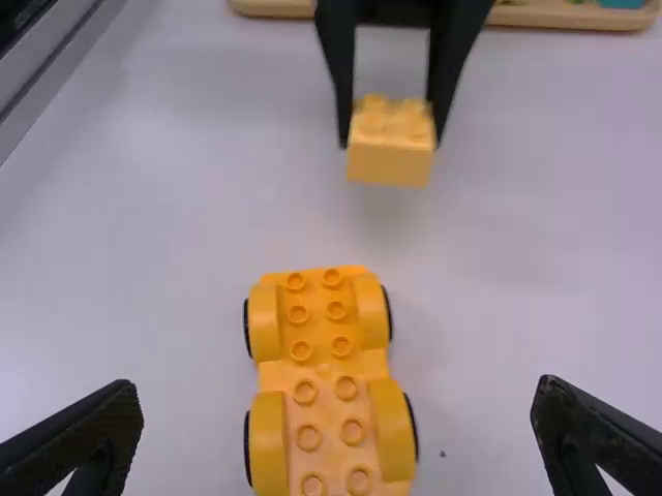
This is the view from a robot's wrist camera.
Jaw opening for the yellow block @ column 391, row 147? 3.0 cm.
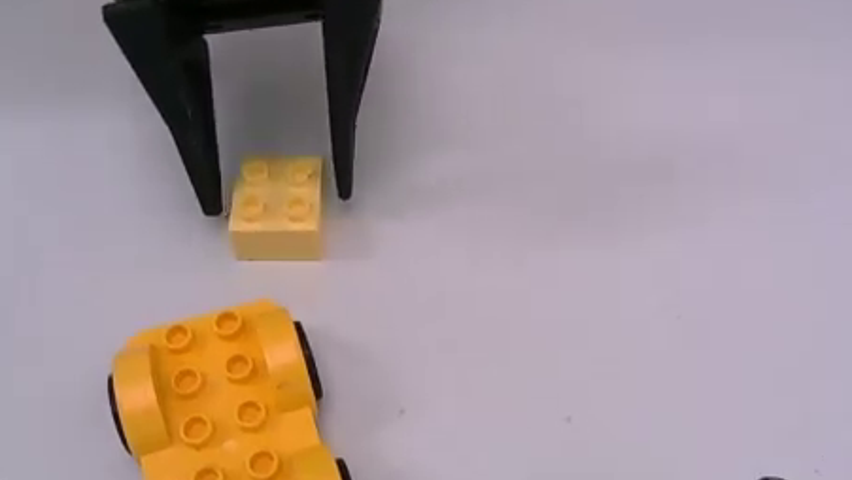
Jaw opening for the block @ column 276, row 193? 3.2 cm.
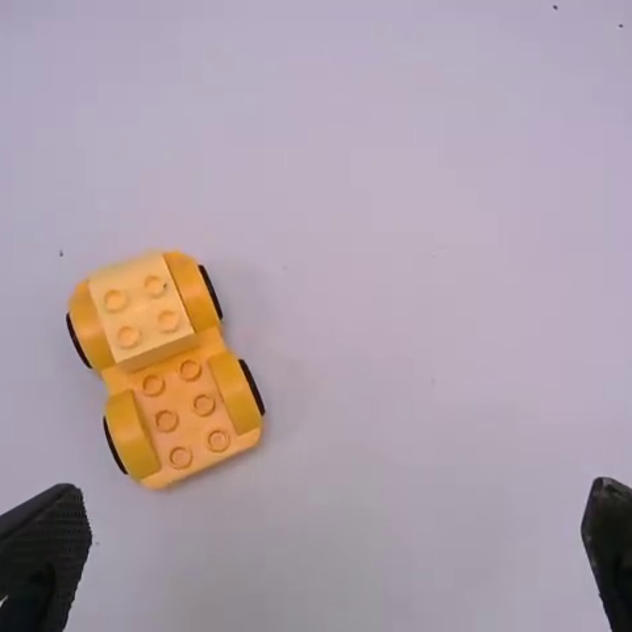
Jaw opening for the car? 5.0 cm.
